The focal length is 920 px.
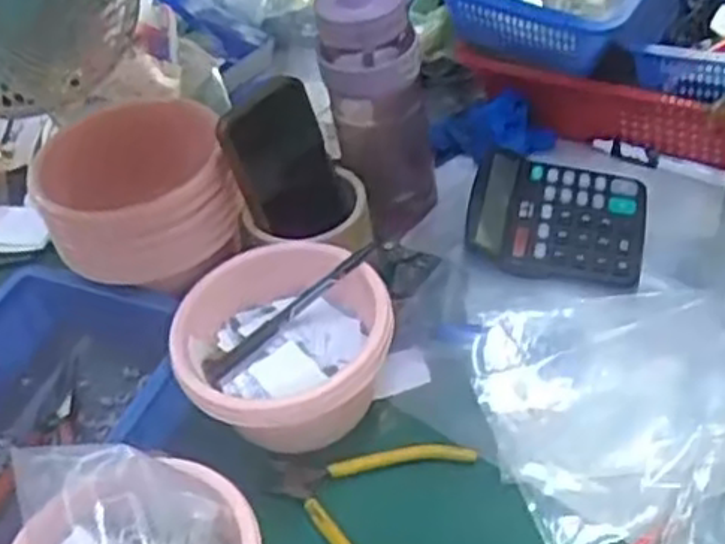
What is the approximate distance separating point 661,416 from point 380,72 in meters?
0.340

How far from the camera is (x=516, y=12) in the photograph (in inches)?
31.12

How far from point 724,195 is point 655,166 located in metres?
0.069

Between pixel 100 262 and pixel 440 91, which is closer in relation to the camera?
pixel 100 262

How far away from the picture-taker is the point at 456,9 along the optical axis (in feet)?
2.710

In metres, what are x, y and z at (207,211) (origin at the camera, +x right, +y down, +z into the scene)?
(-0.121, -0.048, 0.731)

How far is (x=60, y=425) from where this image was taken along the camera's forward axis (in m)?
0.729

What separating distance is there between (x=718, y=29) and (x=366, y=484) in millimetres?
544

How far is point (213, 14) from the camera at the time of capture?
1004 millimetres

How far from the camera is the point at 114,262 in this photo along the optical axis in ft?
2.395

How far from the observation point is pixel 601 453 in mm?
648

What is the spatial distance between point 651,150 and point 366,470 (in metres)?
0.417

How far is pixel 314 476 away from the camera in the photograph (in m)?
0.671

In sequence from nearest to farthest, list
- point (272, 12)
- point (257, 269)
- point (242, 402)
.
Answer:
point (242, 402) → point (257, 269) → point (272, 12)

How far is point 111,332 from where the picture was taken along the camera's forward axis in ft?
2.705

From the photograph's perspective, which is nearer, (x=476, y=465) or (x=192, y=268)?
(x=476, y=465)

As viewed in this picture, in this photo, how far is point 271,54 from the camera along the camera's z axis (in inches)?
39.97

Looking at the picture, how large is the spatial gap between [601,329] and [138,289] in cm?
36.9

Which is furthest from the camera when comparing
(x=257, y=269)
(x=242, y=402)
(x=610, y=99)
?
(x=610, y=99)

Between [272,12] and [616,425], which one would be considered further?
[272,12]

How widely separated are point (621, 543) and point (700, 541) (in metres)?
0.052

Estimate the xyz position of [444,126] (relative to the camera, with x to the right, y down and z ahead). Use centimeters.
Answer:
(8.0, -14.1, 88.5)

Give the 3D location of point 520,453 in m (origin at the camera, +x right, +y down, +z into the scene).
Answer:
(0.114, 0.131, 0.658)
